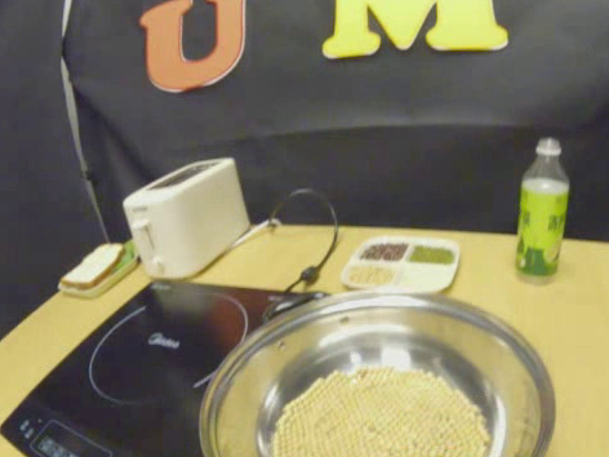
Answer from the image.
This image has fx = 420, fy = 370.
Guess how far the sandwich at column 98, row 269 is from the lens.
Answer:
It's about 696 millimeters away.
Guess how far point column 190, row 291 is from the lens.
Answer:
It's about 568 millimeters away.
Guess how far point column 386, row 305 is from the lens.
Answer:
It's about 390 millimeters away.
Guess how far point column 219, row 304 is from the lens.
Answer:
It's about 522 millimeters away.
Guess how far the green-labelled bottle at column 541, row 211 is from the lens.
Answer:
It's about 461 millimeters away.
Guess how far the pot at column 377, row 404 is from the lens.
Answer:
It's about 335 millimeters away.
